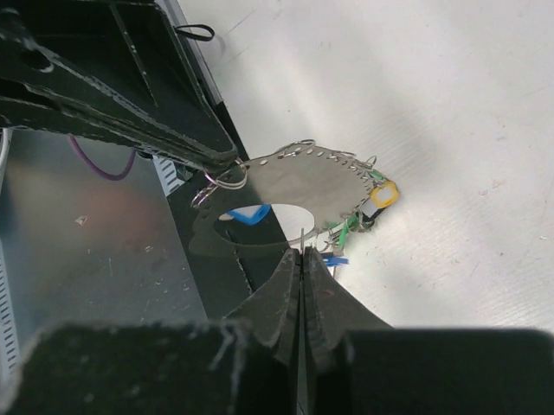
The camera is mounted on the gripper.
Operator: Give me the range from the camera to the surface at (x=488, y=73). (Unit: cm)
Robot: Looks like 33.1 centimeters.
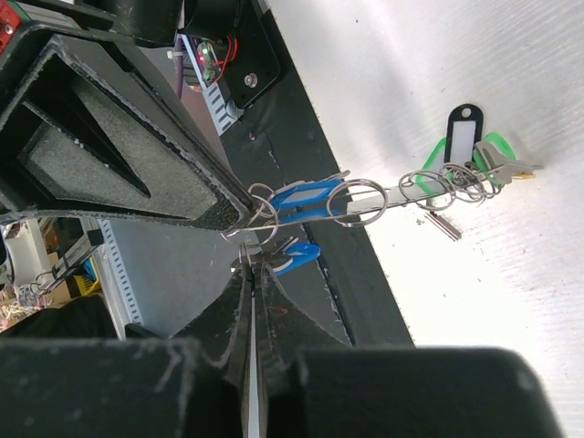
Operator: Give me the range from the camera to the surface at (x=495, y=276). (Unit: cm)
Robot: Looks like 28.7 centimeters.
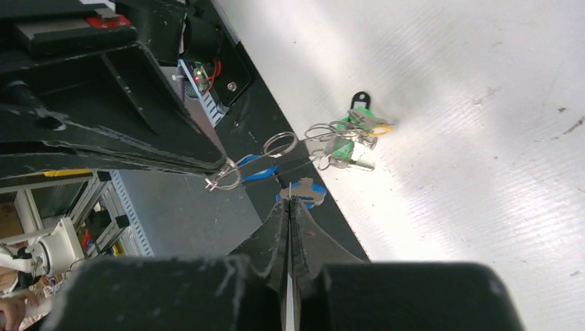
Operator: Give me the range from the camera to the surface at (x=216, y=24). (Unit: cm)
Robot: Looks like 44.6 centimeters.
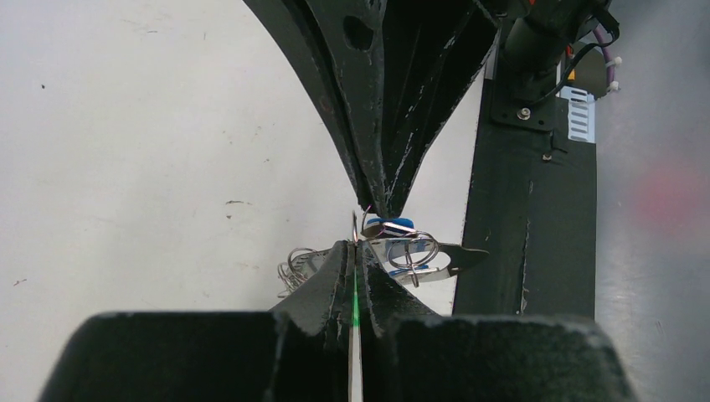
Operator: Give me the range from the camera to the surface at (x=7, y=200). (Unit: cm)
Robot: Looks like 36.8 centimeters.
